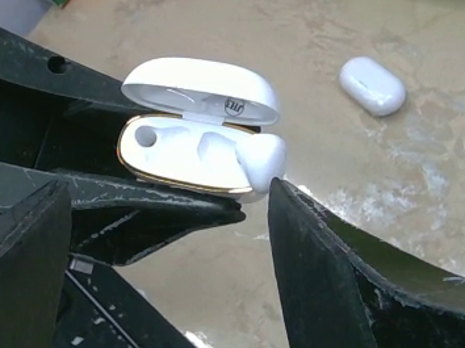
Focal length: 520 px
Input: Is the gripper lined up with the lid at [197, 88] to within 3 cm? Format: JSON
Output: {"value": true}
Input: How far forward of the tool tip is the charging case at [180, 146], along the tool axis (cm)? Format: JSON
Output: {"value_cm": 2.4}
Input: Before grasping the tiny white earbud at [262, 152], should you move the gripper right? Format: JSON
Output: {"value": true}
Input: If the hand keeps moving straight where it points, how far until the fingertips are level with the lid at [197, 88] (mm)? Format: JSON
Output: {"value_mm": 32}
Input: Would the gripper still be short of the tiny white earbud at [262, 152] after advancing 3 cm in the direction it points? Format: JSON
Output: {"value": false}
